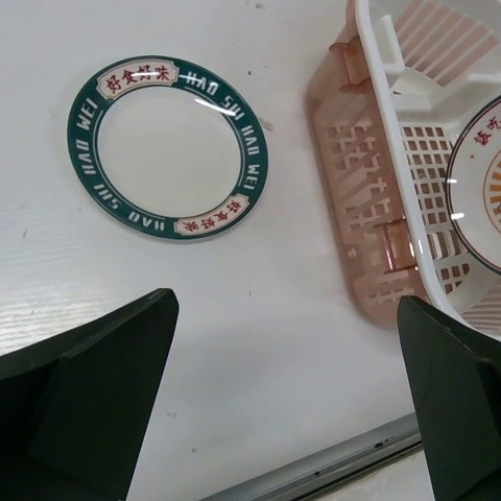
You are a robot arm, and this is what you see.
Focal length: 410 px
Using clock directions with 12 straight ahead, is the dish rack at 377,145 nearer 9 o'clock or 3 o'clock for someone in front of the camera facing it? 9 o'clock
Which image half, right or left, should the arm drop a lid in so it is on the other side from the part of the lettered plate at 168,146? right
